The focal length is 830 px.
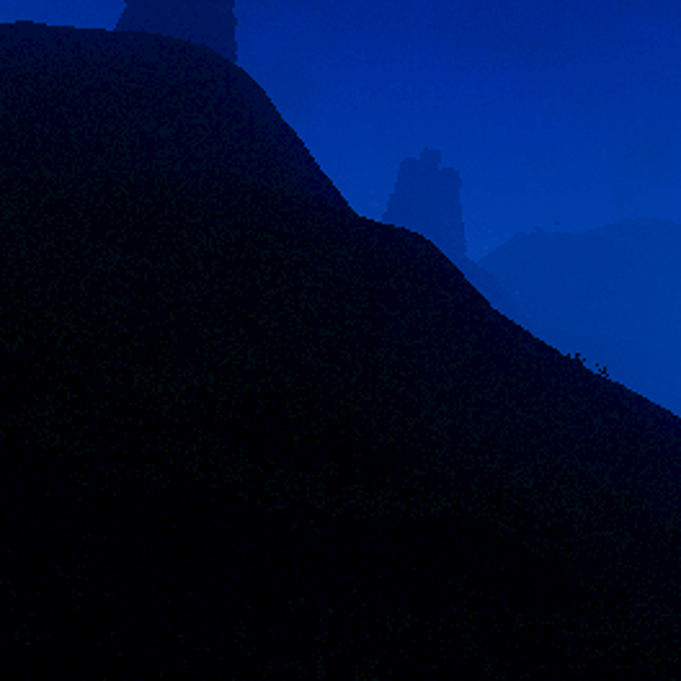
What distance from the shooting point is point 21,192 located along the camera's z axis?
24236 millimetres

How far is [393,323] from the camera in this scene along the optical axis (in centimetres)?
2755

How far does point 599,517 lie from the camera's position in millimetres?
22342

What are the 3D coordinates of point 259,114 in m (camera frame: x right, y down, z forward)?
(-4.35, -12.11, 43.16)

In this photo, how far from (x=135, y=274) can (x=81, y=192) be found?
591 cm

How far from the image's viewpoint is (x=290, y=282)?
2427 centimetres

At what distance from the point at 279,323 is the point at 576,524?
330 inches

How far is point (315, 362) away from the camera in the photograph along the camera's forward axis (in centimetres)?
2196

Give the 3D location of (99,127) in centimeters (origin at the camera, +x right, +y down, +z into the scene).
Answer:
(-1019, -886, 3319)

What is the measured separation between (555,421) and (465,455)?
643cm

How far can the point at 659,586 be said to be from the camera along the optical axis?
20.3 m

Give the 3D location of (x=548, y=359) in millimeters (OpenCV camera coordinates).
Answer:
(7637, 483, 32772)

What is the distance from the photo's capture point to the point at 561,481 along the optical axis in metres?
24.3

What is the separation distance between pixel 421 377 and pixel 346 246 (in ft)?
16.1

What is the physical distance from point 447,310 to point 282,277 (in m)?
8.40

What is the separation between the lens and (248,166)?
3846 cm

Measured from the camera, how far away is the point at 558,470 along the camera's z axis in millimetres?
26378

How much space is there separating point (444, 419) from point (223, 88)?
24045 mm
